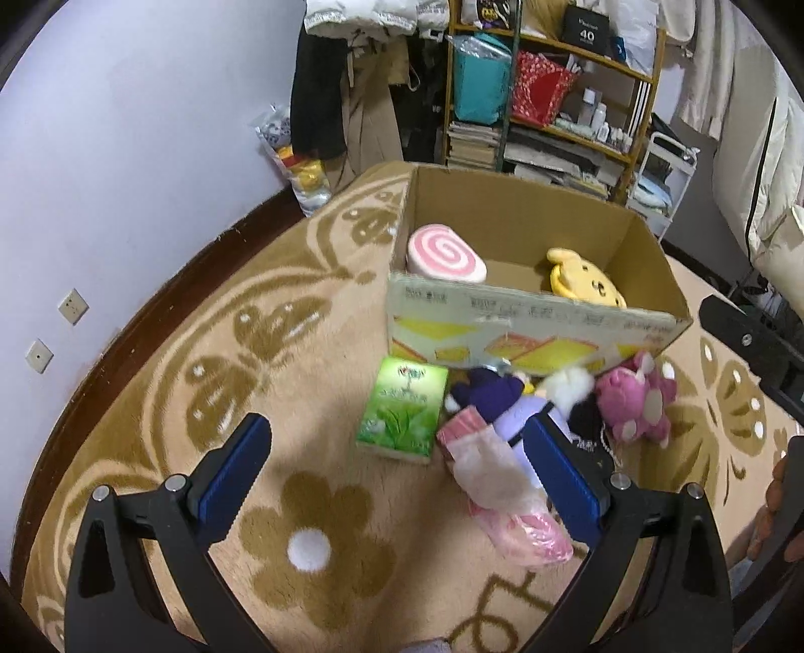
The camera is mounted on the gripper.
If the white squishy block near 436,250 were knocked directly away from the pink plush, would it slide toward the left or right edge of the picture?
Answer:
Left.
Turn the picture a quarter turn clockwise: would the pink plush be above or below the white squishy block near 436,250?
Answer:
Below.
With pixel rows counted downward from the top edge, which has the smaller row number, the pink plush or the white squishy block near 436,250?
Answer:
The white squishy block.
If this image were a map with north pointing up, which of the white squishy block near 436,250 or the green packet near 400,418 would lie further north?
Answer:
The white squishy block.
